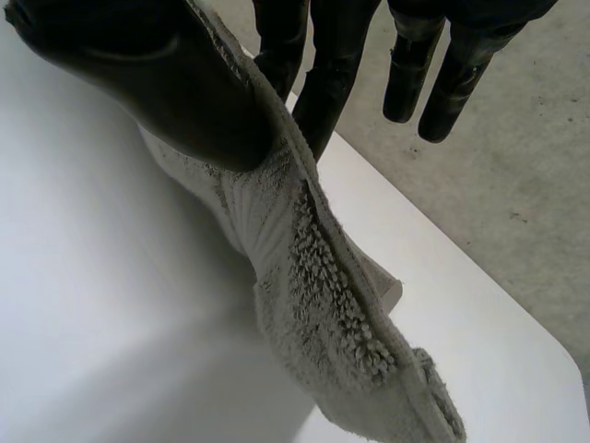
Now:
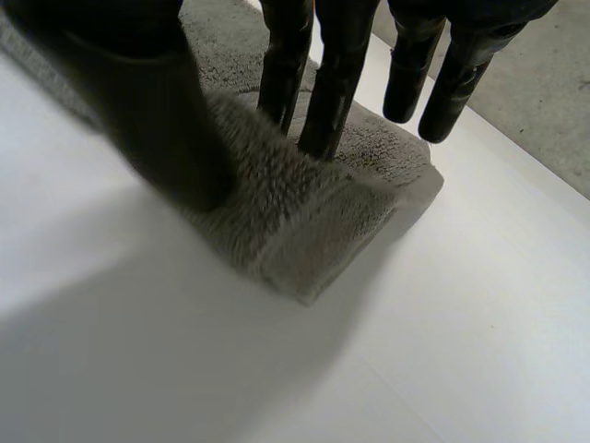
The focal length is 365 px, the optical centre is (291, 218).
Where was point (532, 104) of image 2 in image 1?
[476, 224]
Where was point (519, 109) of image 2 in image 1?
[466, 226]
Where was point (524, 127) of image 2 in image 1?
[470, 240]
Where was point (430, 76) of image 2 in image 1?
[398, 190]
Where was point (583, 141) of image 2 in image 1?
[513, 258]
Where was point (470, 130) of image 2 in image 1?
[424, 246]
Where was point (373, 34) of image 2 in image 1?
[355, 151]
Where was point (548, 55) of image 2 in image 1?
[487, 190]
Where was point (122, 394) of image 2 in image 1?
out of view
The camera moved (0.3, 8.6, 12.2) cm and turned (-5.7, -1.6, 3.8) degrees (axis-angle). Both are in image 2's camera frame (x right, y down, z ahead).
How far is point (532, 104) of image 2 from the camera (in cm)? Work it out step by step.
Match in image 1: (476, 224)
Lens distortion: small
Corrected for the turn = (476, 224) rotated by (5.7, 1.6, -3.8) degrees = (489, 175)
Disparity in y = 175 - 104 = 71 px
Pixels from centre = 175 - 218 = -43 px
Depth = (focal length * move down - pixels from centre * move ahead) / disparity = (365 * 8.6 - (-43) * 12.2) / 71 = (3139 - (-524.6)) / 71 = 3663.6 / 71 = 51.6 cm
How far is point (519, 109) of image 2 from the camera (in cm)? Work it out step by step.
Match in image 1: (466, 226)
Lens distortion: small
Corrected for the turn = (466, 226) rotated by (5.7, 1.6, -3.8) degrees = (478, 177)
Disparity in y = 177 - 109 = 68 px
Pixels from centre = 177 - 218 = -41 px
Depth = (focal length * move down - pixels from centre * move ahead) / disparity = (365 * 8.6 - (-41) * 12.2) / 68 = (3139 - (-500.2)) / 68 = 3639.2 / 68 = 53.5 cm
